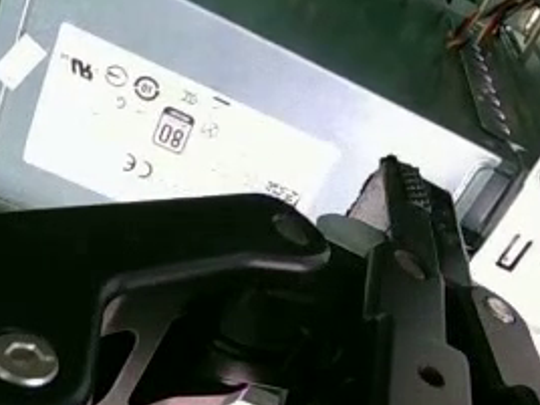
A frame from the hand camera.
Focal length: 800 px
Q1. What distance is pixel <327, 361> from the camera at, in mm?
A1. roughly 108 millimetres

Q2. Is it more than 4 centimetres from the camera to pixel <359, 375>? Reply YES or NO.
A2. YES

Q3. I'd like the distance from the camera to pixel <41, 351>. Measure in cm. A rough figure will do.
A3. roughly 8 centimetres

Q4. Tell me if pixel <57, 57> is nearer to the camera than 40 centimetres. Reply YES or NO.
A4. YES

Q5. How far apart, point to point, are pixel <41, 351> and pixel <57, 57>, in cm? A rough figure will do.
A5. roughly 15 centimetres

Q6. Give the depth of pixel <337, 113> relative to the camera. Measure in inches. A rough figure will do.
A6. roughly 8 inches

